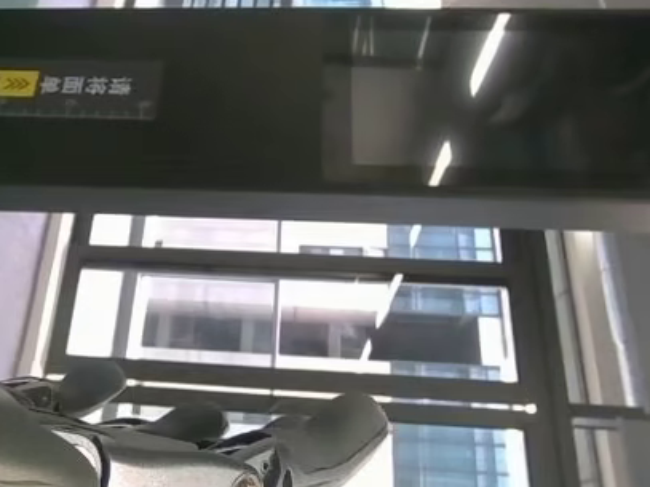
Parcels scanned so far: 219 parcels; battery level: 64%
Need depth of the spot near [328, 106] from the camera. 1.2 feet.
From where this photo was taken, how far away is pixel [267, 377]? 7.2 feet.
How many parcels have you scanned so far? I have scanned 219 parcels so far.
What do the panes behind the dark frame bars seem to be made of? They seem to be made of clear glass.
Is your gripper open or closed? My gripper looks open, with its fingers spread apart and nothing held between them.
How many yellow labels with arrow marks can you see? There is one yellow label with arrow marks.
